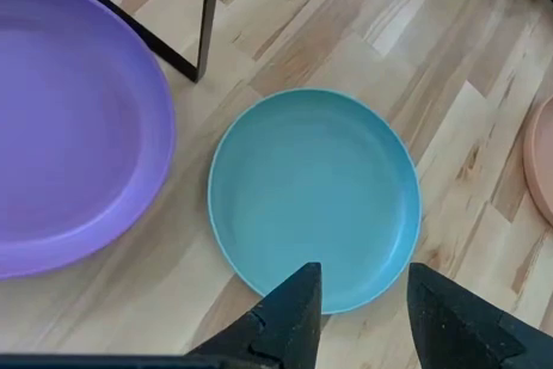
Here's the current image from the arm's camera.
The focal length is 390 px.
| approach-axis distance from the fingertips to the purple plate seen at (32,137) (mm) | 161 |
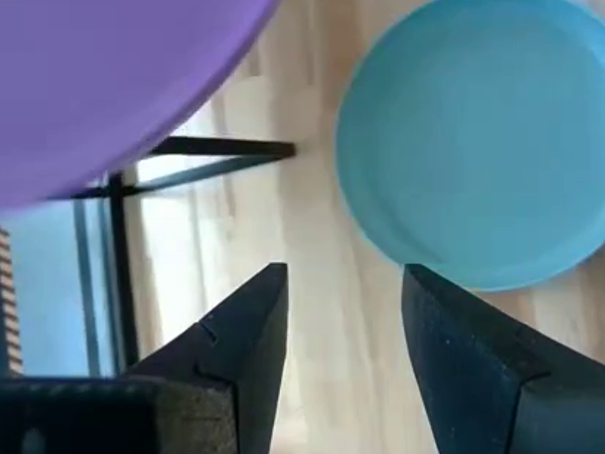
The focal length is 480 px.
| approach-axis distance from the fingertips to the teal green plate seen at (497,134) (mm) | 198 |
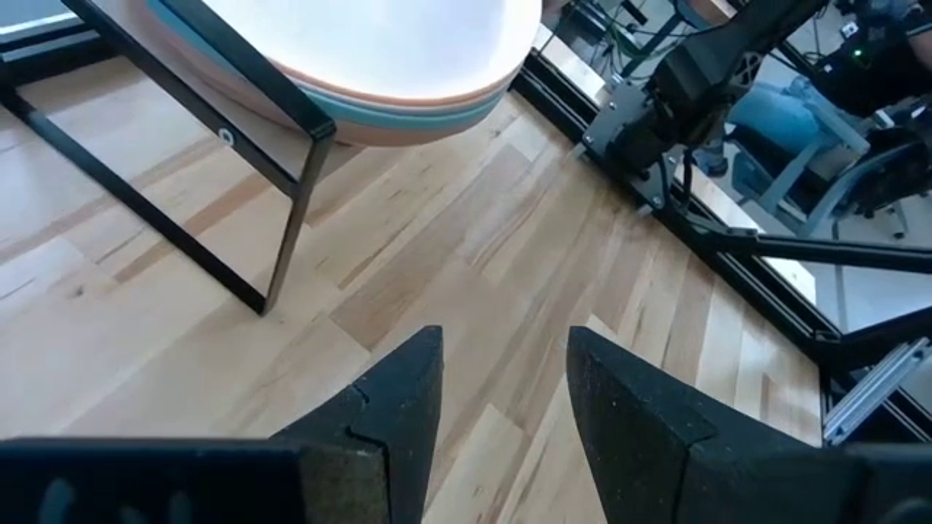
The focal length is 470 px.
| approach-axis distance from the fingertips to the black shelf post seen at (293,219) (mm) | 101 |
